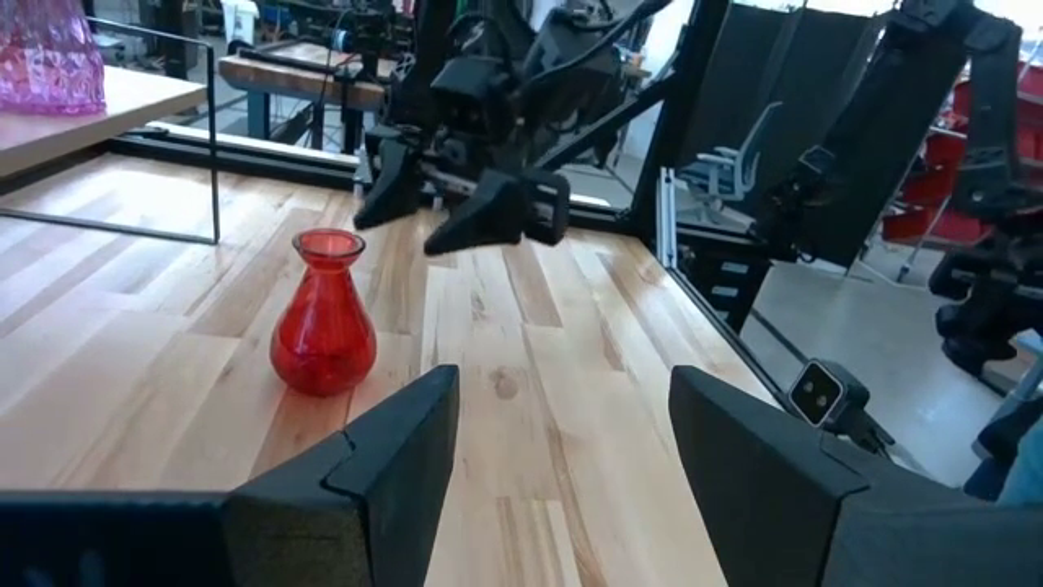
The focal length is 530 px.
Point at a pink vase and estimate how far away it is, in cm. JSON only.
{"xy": [52, 67], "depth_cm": 28.5}
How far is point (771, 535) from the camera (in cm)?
7.3
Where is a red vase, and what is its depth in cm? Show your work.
Pixel: (323, 339)
Edges: (323, 229), (323, 395)
Size in the image = 395 - 229 = 166 px
Physical size ~ 10.8 cm
Depth = focal length * physical size / size in the image = 530 * 10.8 / 166 = 34.5 cm
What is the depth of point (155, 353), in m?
0.36
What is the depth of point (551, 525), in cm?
30.0
